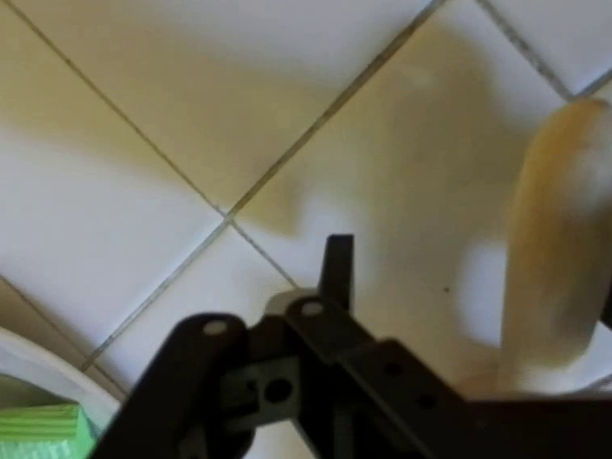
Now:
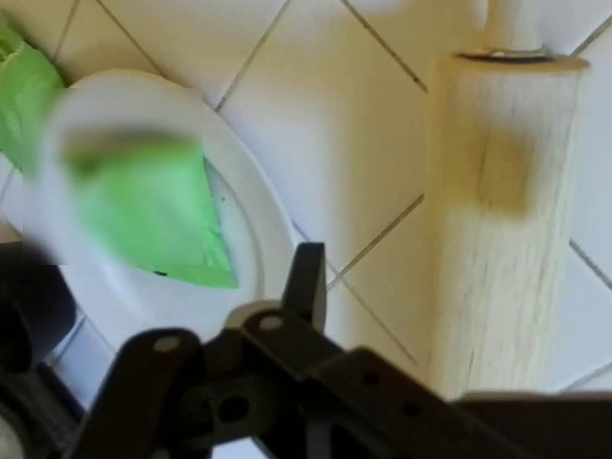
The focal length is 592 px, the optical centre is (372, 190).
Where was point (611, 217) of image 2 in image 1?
out of view
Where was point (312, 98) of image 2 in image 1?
hidden
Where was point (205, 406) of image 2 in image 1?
on the gripper
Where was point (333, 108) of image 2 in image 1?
hidden
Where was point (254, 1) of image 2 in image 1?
[145, 243]
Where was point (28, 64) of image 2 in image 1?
out of view
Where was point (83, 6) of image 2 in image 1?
out of view
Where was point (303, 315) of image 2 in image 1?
on the gripper
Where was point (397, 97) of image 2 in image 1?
hidden
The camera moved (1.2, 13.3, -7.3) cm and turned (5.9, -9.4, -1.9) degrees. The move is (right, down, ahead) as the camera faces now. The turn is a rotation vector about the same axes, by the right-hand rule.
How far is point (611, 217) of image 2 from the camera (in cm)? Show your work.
Same point in image 1: out of view, so can't triangulate
Depth by eye: about 24.1 cm
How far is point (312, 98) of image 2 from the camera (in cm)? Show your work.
Same point in image 1: hidden, so can't triangulate
Depth by eye: about 29.4 cm
